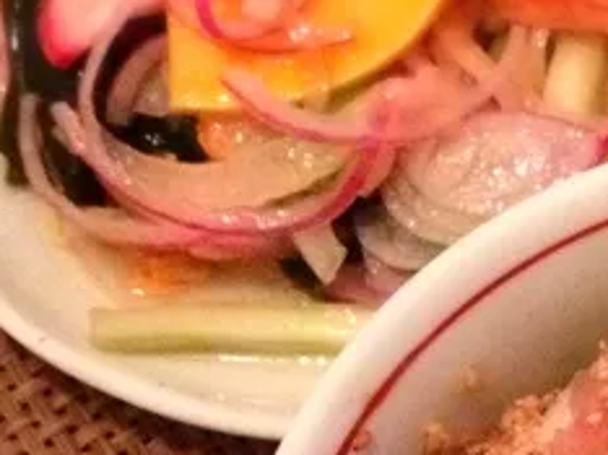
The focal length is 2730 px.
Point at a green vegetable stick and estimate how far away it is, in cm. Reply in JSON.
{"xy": [227, 328], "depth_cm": 41.9}
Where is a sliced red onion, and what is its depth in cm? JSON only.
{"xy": [367, 113], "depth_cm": 43.1}
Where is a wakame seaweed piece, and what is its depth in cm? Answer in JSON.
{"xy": [24, 66], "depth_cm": 44.5}
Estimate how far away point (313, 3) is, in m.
0.443
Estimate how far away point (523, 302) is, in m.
0.365
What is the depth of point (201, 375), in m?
0.414
